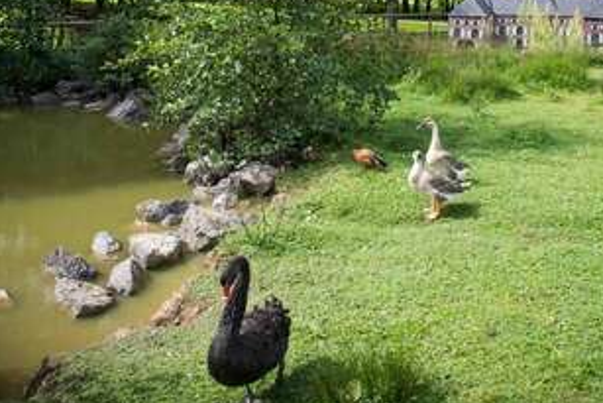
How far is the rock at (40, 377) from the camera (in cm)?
592.6
